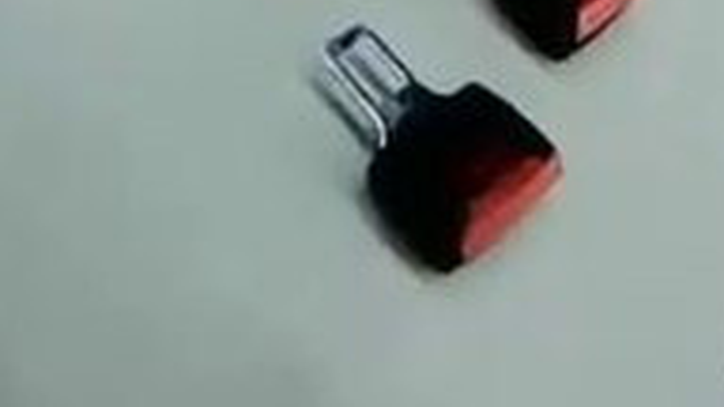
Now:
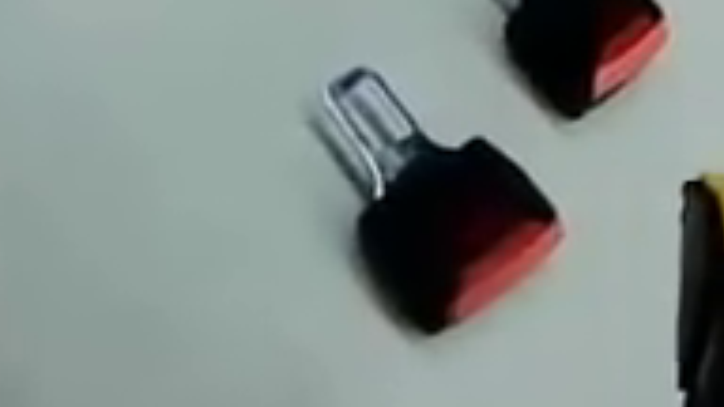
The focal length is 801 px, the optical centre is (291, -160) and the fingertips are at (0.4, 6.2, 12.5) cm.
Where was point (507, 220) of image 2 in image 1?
[506, 158]
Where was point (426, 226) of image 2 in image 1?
[430, 170]
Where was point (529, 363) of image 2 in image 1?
[539, 296]
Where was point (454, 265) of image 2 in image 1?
[459, 204]
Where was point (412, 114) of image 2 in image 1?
[408, 66]
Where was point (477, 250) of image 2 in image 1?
[479, 189]
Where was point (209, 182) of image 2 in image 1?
[219, 145]
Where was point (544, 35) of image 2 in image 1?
out of view
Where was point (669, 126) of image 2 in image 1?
[650, 57]
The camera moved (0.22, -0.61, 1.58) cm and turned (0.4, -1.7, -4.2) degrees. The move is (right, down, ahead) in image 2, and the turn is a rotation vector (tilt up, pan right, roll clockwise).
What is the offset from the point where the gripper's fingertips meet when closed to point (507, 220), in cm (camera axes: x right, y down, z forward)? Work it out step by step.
Match in image 1: (506, 158)
Lens distortion: too large to triangulate
Depth by eye ≈ 20.0 cm
Right of the camera ≈ 6.0 cm
Down from the camera ≈ 10.6 cm
From the fingertips = (right, down, depth) - fingertips = (6.0, 10.6, 20.0) - (0.4, 6.2, 12.5) = (5.6, 4.4, 7.5) cm
Between the fingers? no
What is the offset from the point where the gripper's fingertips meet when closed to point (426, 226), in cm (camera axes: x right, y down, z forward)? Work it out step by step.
Match in image 1: (430, 170)
Lens distortion: too large to triangulate
Depth by eye ≈ 20.2 cm
Right of the camera ≈ 3.8 cm
Down from the camera ≈ 10.7 cm
From the fingertips = (right, down, depth) - fingertips = (3.8, 10.7, 20.2) - (0.4, 6.2, 12.5) = (3.4, 4.5, 7.7) cm
Between the fingers? no
